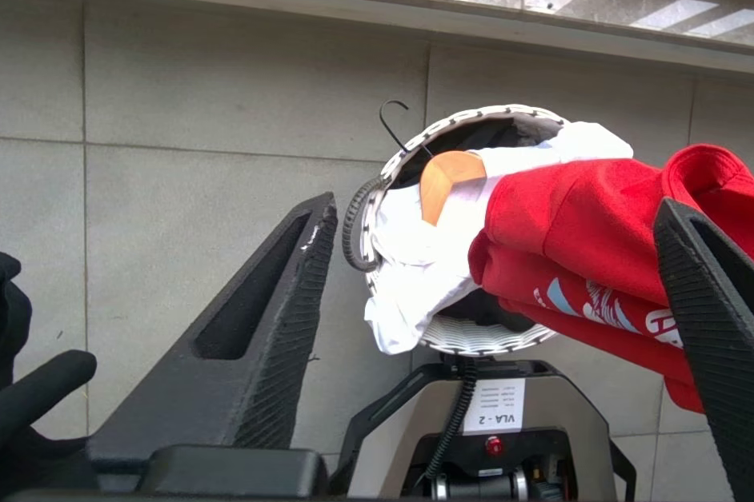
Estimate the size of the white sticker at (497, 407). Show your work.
Actual size ≈ 9.7 cm
Opposite edges: (469, 407), (523, 407)
Size in the image = 523 - 469 = 54 px
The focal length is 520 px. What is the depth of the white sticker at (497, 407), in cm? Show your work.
Distance from the camera = focal length * actual size / size in the image = 520 * 9.7 / 54 = 93.4 cm
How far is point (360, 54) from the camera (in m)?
1.04
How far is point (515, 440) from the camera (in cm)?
91.1
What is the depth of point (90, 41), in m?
0.94
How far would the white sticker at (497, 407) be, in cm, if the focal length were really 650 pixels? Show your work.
Distance from the camera = focal length * actual size / size in the image = 650 * 9.7 / 54 = 116.8 cm
